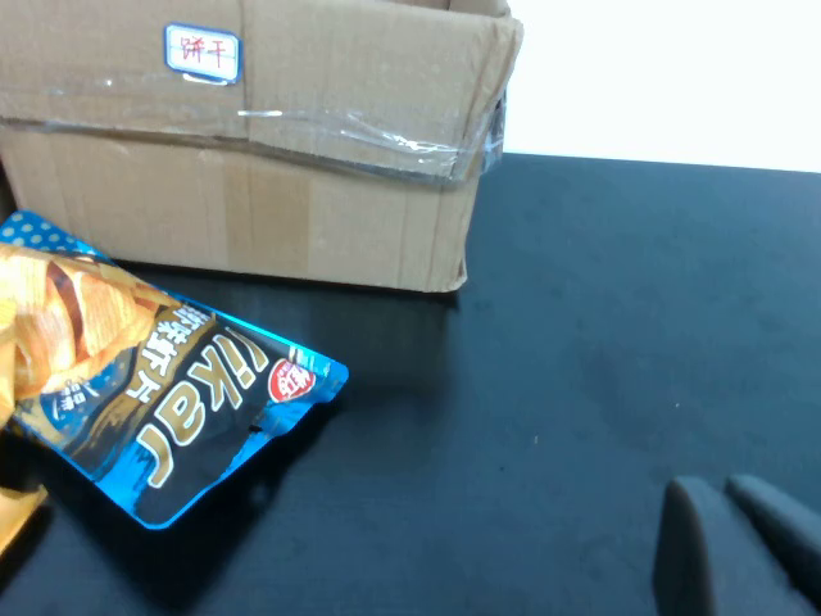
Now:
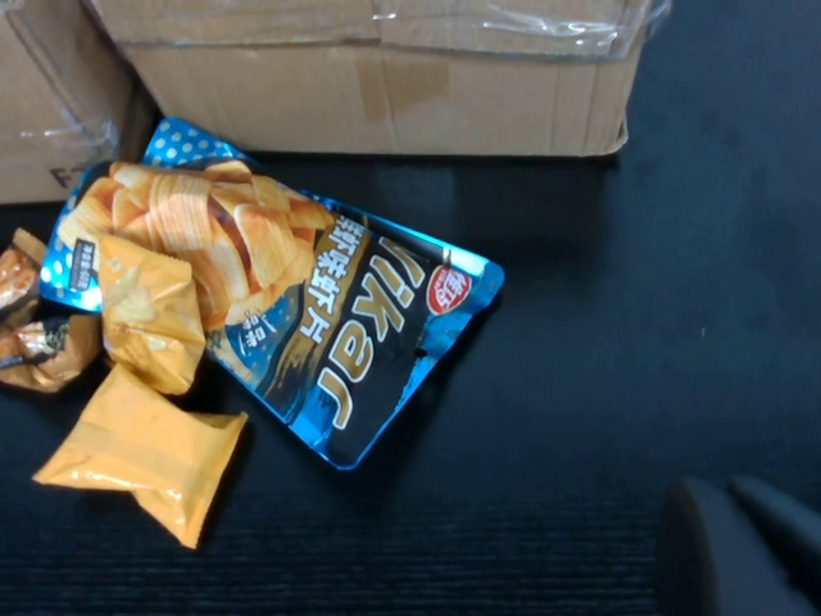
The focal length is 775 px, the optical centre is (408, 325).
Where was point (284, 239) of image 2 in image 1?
[124, 304]
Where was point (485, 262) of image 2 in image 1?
[331, 362]
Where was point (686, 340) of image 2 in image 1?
[521, 446]
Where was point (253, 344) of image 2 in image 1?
[69, 407]
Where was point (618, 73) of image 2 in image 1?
[458, 205]
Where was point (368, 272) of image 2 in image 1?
[210, 345]
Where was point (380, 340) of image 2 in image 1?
[214, 409]
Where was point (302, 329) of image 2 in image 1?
[128, 391]
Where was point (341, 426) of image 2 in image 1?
[157, 485]
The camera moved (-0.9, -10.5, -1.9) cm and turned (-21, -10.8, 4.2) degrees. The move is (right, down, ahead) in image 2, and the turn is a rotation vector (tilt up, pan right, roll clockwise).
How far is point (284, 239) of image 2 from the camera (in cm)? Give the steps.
Match in image 1: (124, 304)
Lens distortion: small
With the camera's turn undone = (124, 304) rotated by (21, 10.8, -4.2) degrees = (256, 29)
Parallax in y = 29 − 239 = -210 px
Pixels from centre = 29 − 325 = -296 px
Depth = (focal length × move down − pixels from centre × move ahead) / parallax = (775 × (-10.5) − (-296) × (-1.9)) / (-210) = (-8137.5 − 562.4) / (-210) = -8699.9 / (-210) = 41.4 cm
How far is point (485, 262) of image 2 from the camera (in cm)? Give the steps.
Match in image 1: (331, 362)
Lens distortion: small
With the camera's turn undone = (331, 362) rotated by (21, 10.8, -4.2) degrees = (471, 69)
Parallax in y = 69 − 262 = -193 px
Pixels from centre = 69 − 325 = -256 px
Depth = (focal length × move down − pixels from centre × move ahead) / parallax = (775 × (-10.5) − (-256) × (-1.9)) / (-193) = (-8137.5 − 486.4) / (-193) = -8623.9 / (-193) = 44.7 cm
